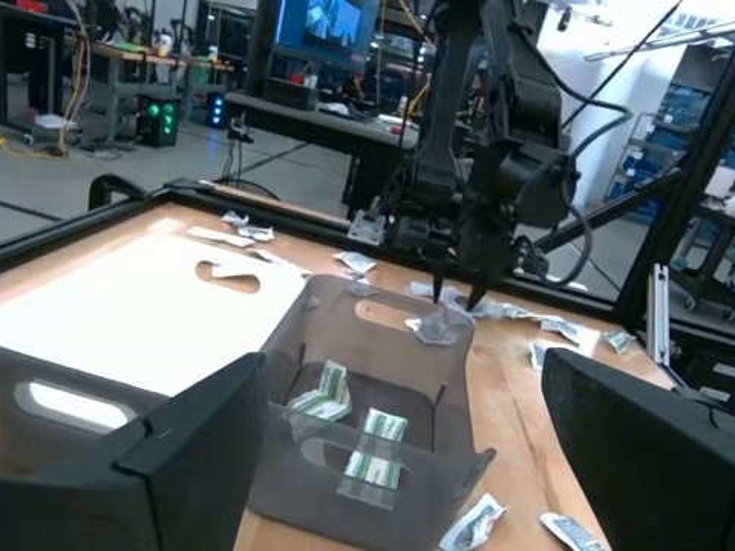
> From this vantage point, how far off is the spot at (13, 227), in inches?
89.7 inches.
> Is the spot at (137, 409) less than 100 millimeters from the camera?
no
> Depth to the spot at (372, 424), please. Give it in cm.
That's 35.9 centimeters.
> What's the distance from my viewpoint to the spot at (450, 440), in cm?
Somewhere near 34.3 centimeters.
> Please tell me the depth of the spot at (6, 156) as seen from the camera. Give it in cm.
It's roughly 310.8 centimeters from the lens.
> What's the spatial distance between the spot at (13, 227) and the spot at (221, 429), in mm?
~2760 millimeters
